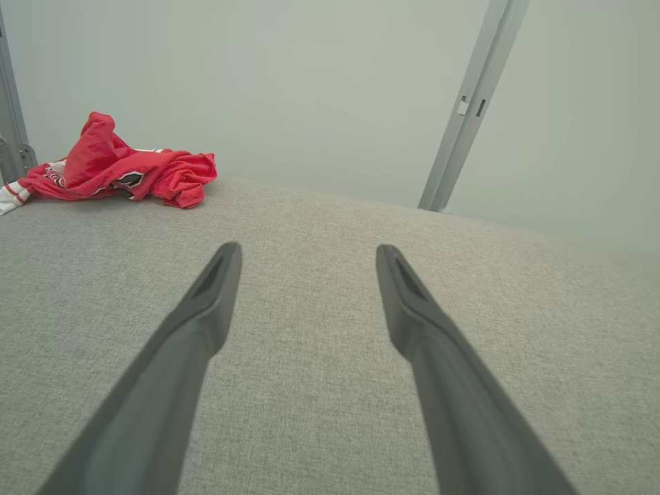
What distance is there between pixel (471, 109) and pixel (27, 112), in mm? Tell me briefly.

Somewhere around 991 mm.

What's the range from the camera to pixel (500, 231), in mm? Tell me briefly.

484 mm from the camera.

Say the depth of pixel (610, 273). Answer in mm. Tell me briefly.

Approximately 434 mm.

In terms of depth, which comes first from the camera: pixel (66, 381) or pixel (471, 109)? Tell me briefly.

Looks like pixel (66, 381).

I'm trying to tell which is farther from the camera, pixel (344, 440) or pixel (651, 326). Answer in a sentence.

I think pixel (651, 326).

Under 340 mm from the camera, pixel (27, 112)?

no

